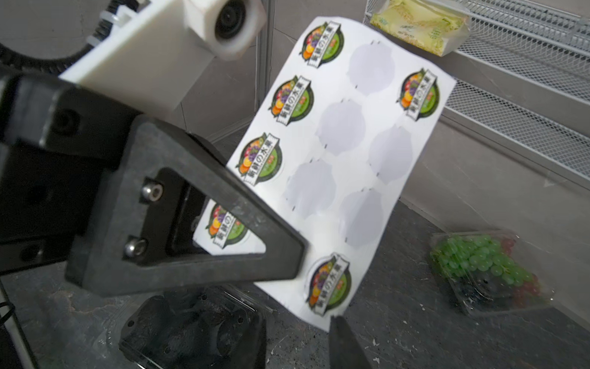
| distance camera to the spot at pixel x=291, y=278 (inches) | 3.9 |
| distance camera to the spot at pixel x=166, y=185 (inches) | 4.0 |
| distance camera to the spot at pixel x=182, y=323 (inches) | 14.5 |
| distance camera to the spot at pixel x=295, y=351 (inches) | 16.5 |
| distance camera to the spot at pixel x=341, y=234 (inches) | 4.1 |
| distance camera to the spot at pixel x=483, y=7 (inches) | 15.6 |
